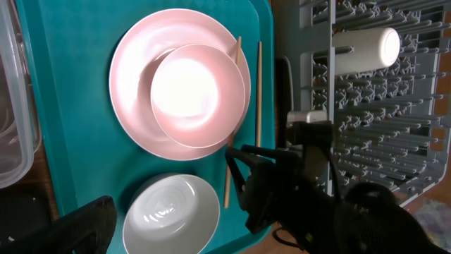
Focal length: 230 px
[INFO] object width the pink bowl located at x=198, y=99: 116 mm.
